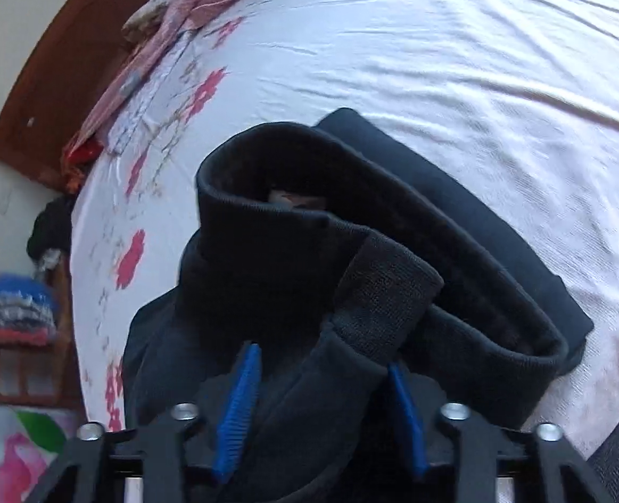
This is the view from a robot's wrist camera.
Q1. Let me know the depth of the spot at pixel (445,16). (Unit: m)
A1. ~0.23 m

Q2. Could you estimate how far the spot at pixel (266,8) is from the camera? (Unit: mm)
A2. ~514 mm

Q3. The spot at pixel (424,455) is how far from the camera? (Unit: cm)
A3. ~6 cm

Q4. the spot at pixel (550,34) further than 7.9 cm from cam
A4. yes

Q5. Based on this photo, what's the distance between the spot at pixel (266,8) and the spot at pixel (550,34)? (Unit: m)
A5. ~0.54 m

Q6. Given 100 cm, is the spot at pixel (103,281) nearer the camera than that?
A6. yes

